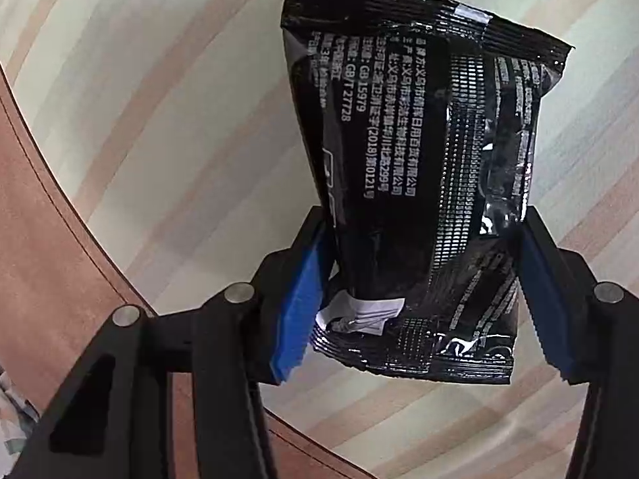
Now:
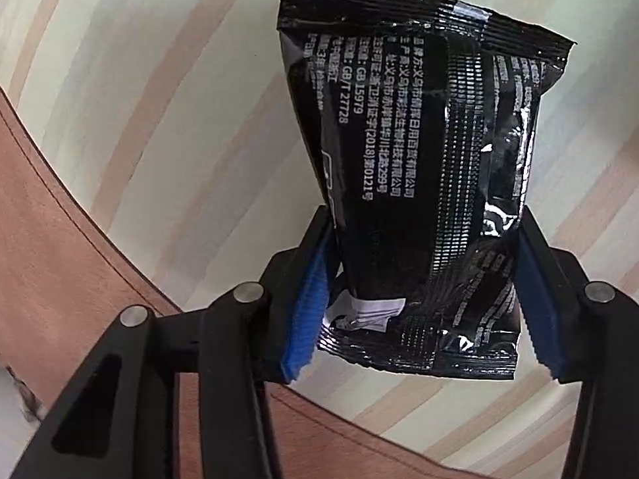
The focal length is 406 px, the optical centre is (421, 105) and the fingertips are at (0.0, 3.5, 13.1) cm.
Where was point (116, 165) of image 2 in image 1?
[104, 158]
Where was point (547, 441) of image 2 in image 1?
[497, 471]
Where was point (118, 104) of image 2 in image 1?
[112, 100]
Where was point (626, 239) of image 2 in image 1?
[616, 268]
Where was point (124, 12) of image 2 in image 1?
[127, 7]
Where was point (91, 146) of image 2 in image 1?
[81, 135]
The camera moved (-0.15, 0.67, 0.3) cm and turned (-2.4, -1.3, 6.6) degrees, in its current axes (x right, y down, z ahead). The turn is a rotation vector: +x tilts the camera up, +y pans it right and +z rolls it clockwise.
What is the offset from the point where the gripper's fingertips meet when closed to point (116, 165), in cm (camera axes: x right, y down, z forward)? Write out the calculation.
In image 1: (104, 158)
Lens distortion: too large to triangulate
Depth ≈ 13.1 cm
Right of the camera ≈ -12.6 cm
Down from the camera ≈ 2.5 cm
From the fingertips = (right, down, depth) - fingertips = (-12.6, 2.5, 13.1) - (0.0, 3.5, 13.1) = (-12.6, -1.0, 0.0) cm
Between the fingers? no
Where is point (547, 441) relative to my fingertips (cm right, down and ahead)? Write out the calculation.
In image 1: (497, 471)
Lens distortion: too large to triangulate
Depth ≈ 15.0 cm
Right of the camera ≈ 6.6 cm
Down from the camera ≈ 17.6 cm
From the fingertips = (right, down, depth) - fingertips = (6.6, 17.6, 15.0) - (0.0, 3.5, 13.1) = (6.6, 14.1, 1.9) cm
Between the fingers? no
